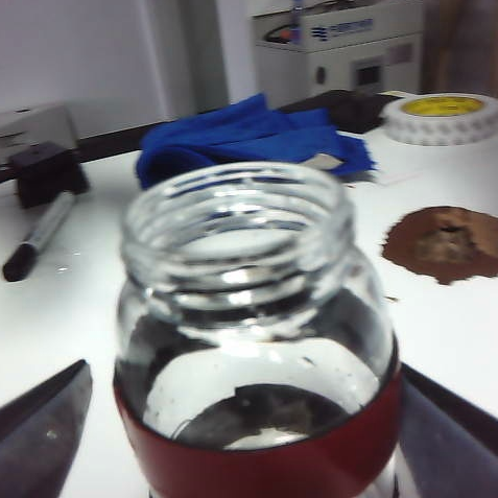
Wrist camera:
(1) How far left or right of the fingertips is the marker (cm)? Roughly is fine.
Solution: left by 15
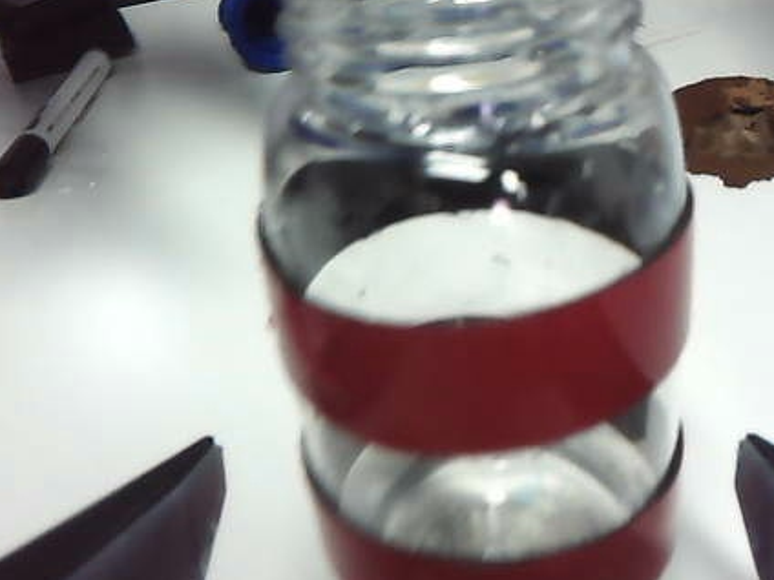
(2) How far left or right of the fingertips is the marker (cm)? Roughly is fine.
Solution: left by 18
